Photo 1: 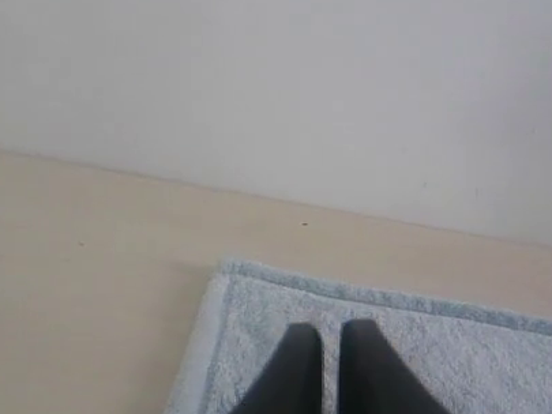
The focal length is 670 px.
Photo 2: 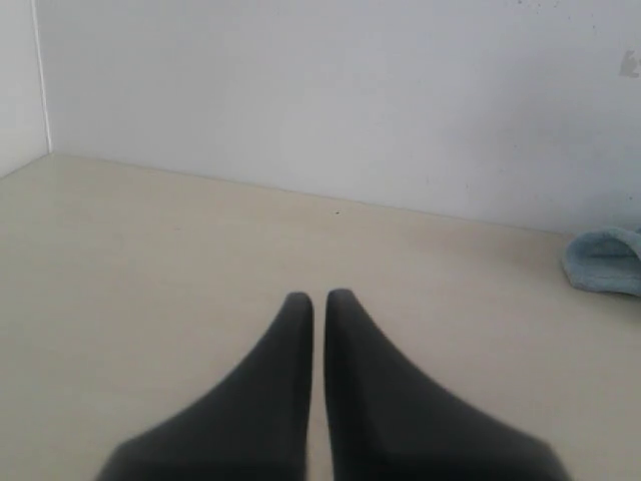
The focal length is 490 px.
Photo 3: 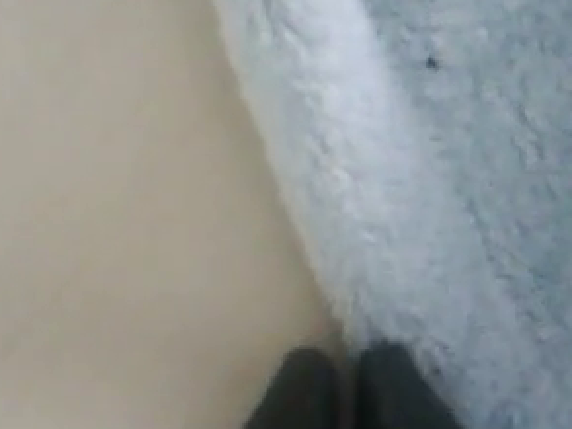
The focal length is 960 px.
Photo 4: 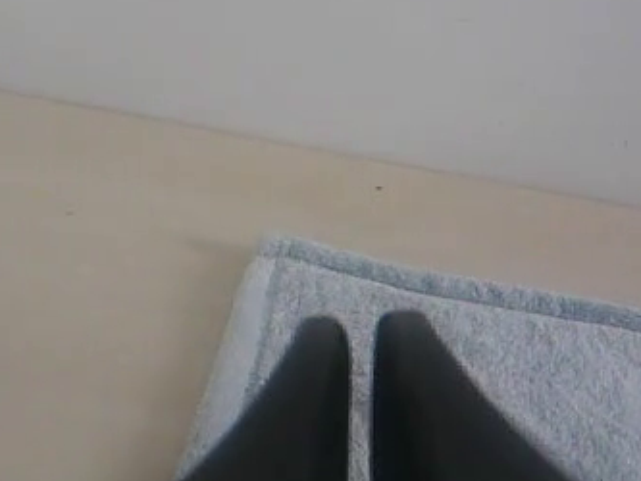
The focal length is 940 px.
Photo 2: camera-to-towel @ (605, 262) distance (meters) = 0.574
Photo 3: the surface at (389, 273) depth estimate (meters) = 0.115
